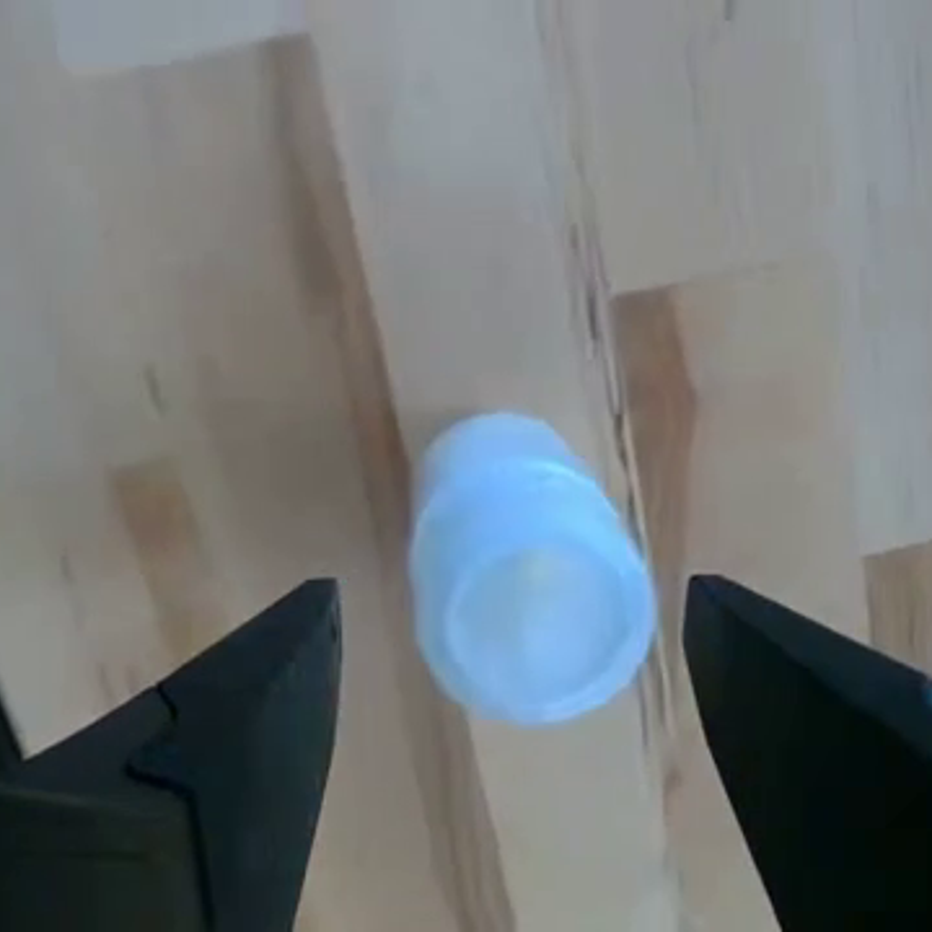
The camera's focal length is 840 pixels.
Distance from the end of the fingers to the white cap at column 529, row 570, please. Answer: About 0.8 centimetres from the white cap at column 529, row 570.
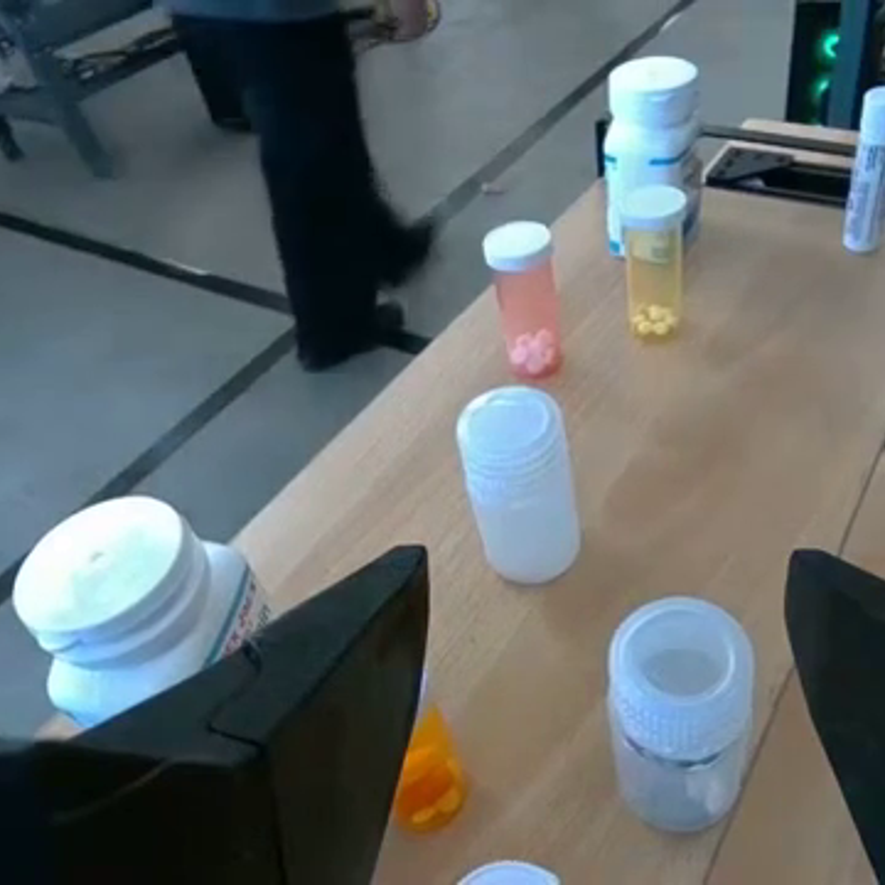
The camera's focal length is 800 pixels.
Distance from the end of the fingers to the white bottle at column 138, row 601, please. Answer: About 12.1 centimetres from the white bottle at column 138, row 601.
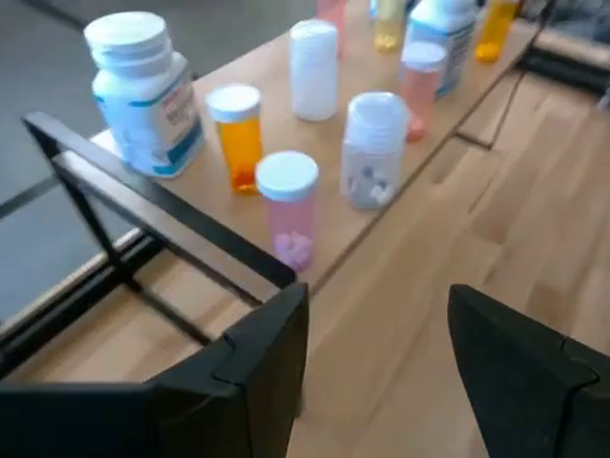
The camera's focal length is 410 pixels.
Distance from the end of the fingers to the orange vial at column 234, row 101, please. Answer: About 14.9 centimetres from the orange vial at column 234, row 101.
